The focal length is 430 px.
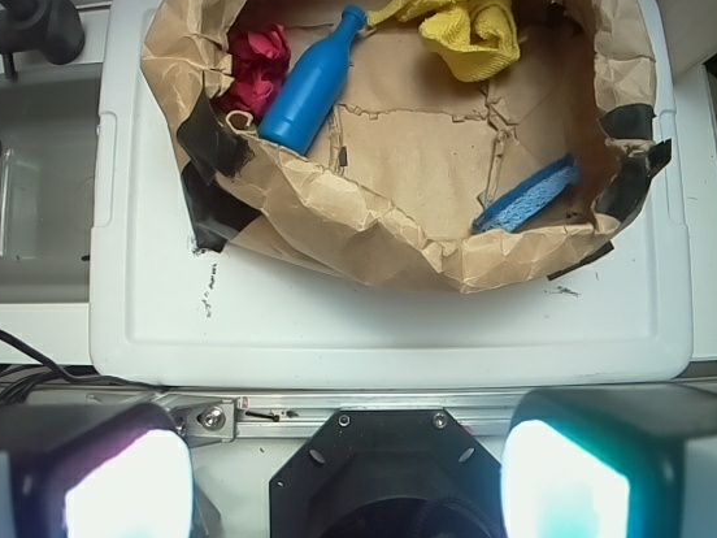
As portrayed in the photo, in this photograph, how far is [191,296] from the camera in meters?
0.28

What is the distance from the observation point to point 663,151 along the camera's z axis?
0.621 feet

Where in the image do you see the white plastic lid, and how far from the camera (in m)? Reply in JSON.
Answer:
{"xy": [381, 322], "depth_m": 0.281}

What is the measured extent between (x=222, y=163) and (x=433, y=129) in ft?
0.55

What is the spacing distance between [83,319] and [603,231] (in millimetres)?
325

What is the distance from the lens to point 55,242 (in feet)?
0.98

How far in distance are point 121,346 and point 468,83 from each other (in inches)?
11.98

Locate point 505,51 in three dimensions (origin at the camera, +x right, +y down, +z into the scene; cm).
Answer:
(9.7, -14.2, 28.0)

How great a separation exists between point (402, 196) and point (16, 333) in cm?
29.8

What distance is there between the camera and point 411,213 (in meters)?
0.29

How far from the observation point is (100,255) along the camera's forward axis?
28.4cm

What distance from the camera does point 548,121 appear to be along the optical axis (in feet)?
1.00

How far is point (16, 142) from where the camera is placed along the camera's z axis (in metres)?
0.31

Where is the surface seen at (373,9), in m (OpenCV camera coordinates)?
(0.011, -0.189, 0.308)

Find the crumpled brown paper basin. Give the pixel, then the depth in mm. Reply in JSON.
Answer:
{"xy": [327, 212], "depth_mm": 182}

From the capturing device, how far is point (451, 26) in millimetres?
272
